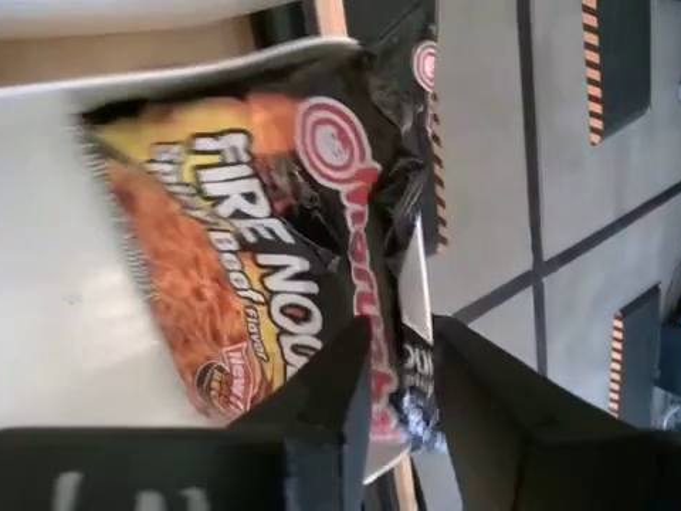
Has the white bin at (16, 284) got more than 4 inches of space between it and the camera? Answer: yes
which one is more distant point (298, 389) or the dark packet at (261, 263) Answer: dark packet at (261, 263)
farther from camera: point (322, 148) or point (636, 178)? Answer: point (636, 178)
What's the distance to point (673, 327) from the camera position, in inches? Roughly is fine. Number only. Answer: 106
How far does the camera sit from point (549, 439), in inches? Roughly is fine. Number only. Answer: 2
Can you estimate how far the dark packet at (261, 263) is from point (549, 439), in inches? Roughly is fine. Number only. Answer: 4
